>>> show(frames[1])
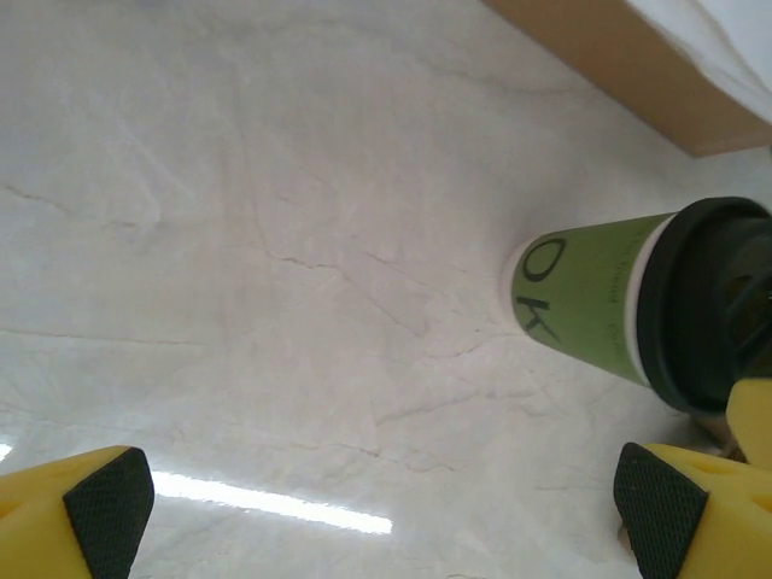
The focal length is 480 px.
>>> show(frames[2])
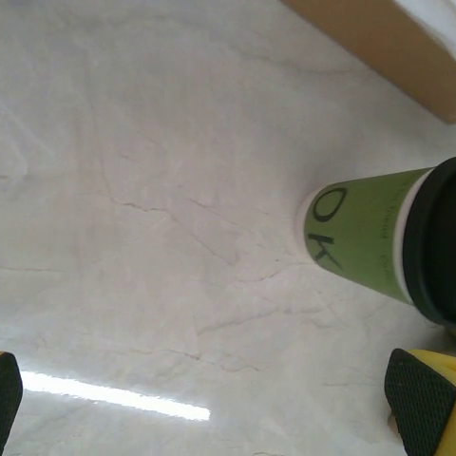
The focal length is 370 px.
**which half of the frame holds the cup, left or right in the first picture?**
Right.

